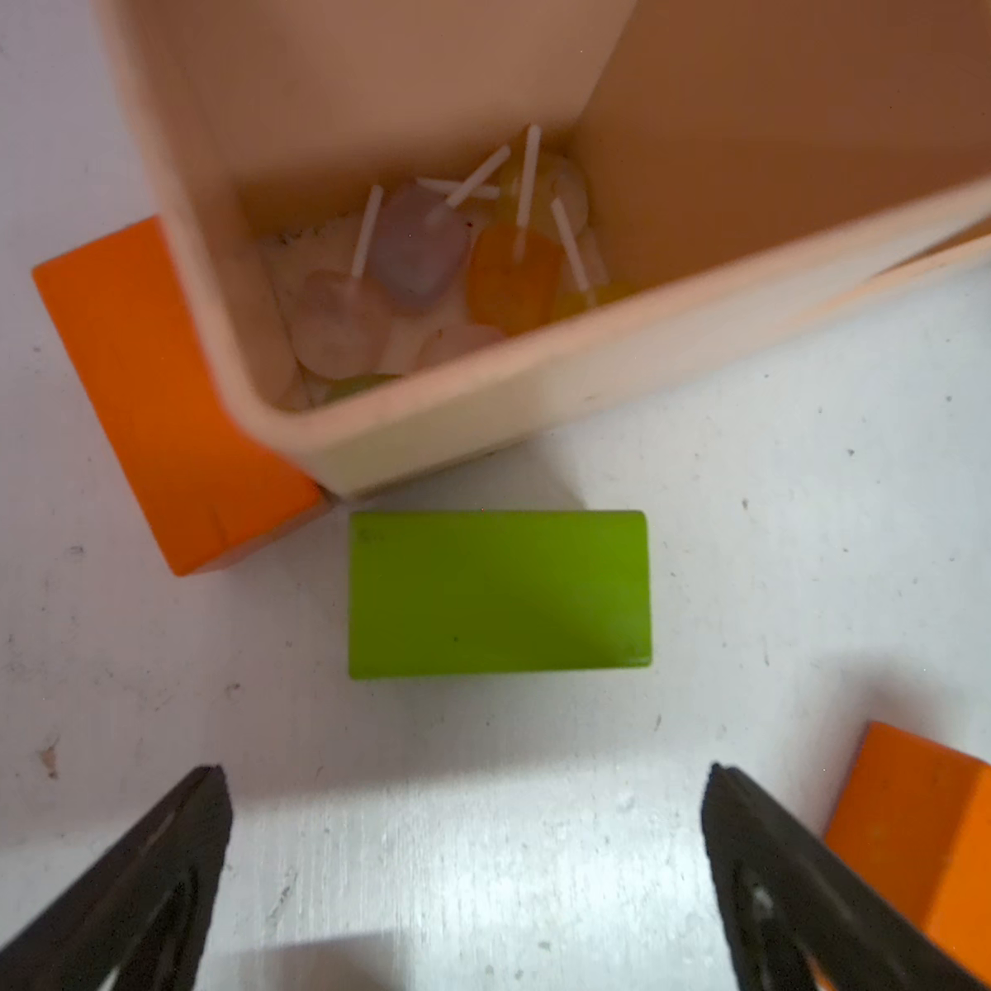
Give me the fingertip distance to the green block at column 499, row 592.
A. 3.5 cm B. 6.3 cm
A
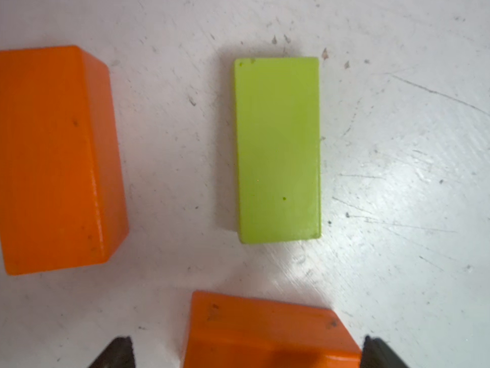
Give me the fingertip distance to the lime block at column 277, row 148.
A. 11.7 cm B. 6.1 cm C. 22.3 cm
B
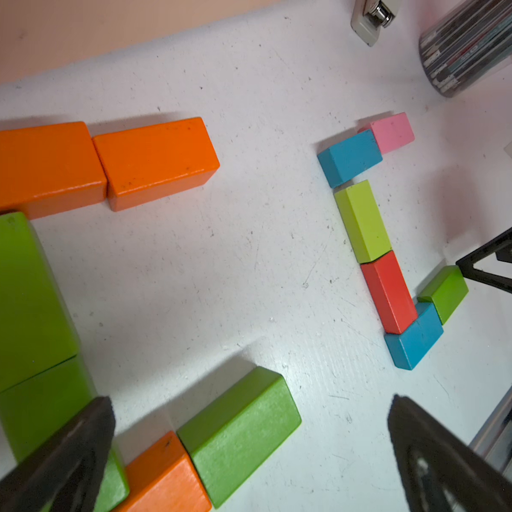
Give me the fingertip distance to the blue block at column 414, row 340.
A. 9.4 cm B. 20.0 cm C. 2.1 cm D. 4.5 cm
B
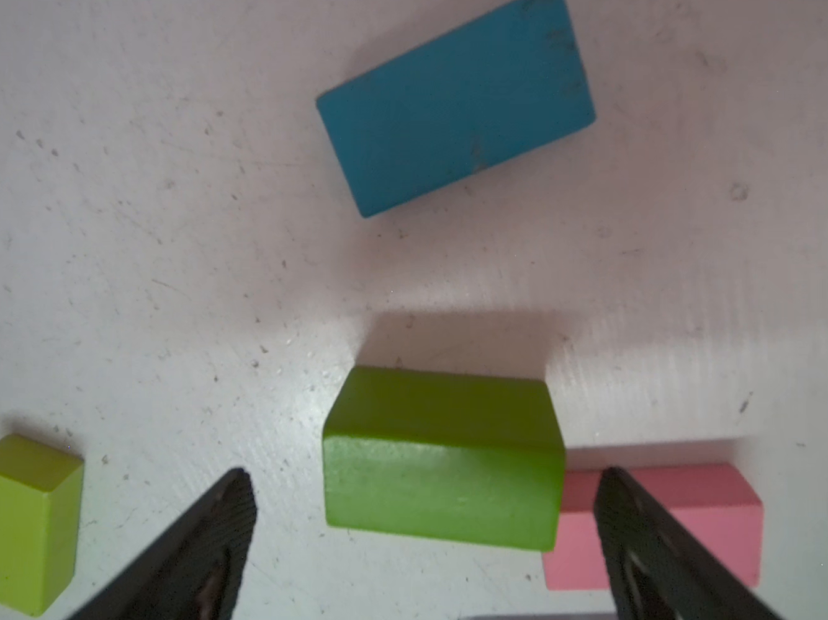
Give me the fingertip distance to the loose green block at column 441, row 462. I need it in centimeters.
1.2 cm
